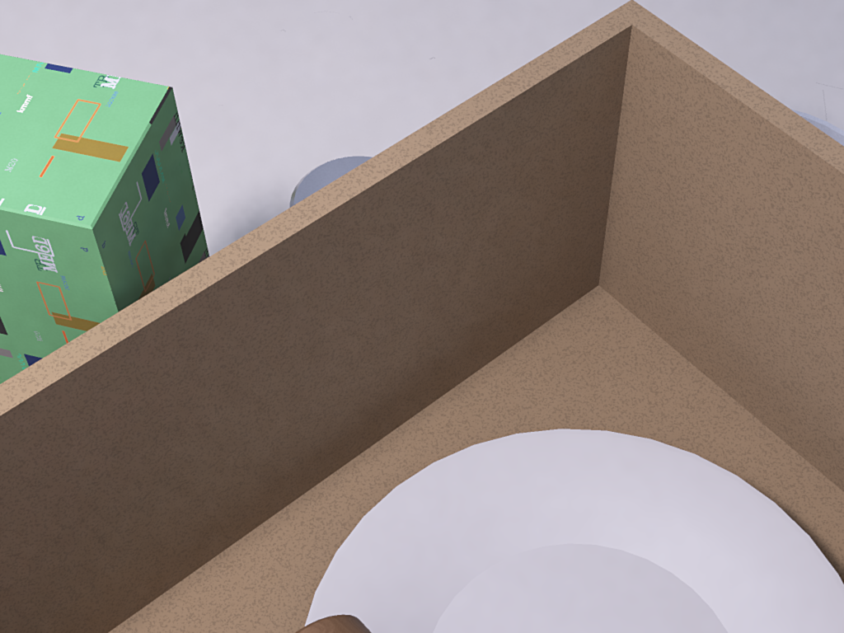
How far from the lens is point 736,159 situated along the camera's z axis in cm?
55.5

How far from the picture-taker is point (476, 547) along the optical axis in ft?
1.967

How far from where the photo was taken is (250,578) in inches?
23.66

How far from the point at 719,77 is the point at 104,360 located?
25.6cm

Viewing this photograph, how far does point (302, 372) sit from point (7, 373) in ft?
0.377

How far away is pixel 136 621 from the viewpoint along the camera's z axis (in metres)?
0.590

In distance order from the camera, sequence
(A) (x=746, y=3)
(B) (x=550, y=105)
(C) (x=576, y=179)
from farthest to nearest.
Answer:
(A) (x=746, y=3), (C) (x=576, y=179), (B) (x=550, y=105)

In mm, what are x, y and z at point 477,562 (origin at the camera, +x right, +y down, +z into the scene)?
(24, 105, 597)

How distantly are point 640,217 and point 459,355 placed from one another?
0.103 m

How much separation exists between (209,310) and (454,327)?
0.157m

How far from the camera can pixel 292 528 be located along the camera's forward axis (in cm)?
61.5

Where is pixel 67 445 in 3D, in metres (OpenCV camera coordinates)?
(-0.123, 0.045, 0.487)

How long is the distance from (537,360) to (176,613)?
0.204m

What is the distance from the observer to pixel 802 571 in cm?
57.9

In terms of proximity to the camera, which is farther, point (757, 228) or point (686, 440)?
point (686, 440)

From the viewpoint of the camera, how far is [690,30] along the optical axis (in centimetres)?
81.2

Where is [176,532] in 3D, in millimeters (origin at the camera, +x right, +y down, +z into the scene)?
(-100, 88, 573)

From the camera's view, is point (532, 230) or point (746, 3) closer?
point (532, 230)

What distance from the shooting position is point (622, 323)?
0.680 metres

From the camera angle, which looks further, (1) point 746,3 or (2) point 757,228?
(1) point 746,3

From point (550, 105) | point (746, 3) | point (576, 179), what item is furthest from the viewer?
point (746, 3)

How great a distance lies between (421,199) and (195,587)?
0.646 feet

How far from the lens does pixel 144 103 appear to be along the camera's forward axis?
48.7 centimetres
